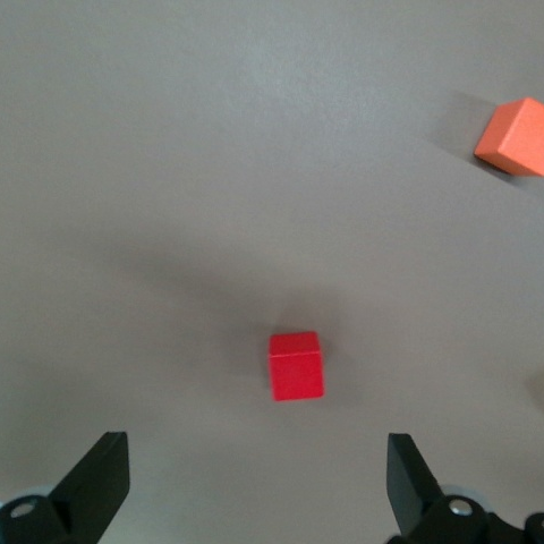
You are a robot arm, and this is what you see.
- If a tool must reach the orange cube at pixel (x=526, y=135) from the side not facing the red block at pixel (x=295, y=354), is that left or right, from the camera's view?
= right
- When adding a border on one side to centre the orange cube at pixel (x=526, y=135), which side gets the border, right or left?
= right
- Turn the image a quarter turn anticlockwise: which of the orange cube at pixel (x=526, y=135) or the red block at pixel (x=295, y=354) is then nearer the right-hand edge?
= the red block
